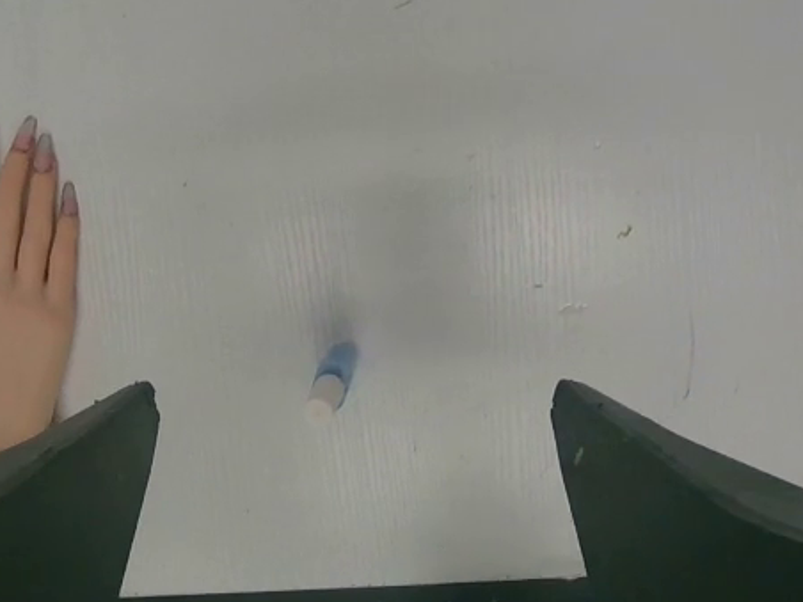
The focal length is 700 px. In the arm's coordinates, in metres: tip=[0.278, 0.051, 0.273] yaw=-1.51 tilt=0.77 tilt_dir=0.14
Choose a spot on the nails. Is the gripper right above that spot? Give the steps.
Nails: at (25, 137)
Spot straight below the gripper: (391, 289)
Gap right in the image ≈ -0.212 m
Gap up in the image ≈ 0.089 m
Image right, in the arm's axes = (cos(yaw), sin(yaw)) = (cos(-1.51), sin(-1.51)) = (0.061, -0.998)
Image up, in the arm's axes = (-sin(yaw), cos(yaw)) = (0.998, 0.061)
Move = gap right * image right + gap up * image up = -0.212 * (0.061, -0.998) + 0.089 * (0.998, 0.061) = (0.076, 0.217) m
Goal = tip + move = (0.278, 0.051) + (0.076, 0.217) = (0.354, 0.268) m
Distance to move = sqrt(0.076^2 + 0.217^2) = 0.230 m
Lined up (within 0.02 m)? 0.230 >= 0.02, so no
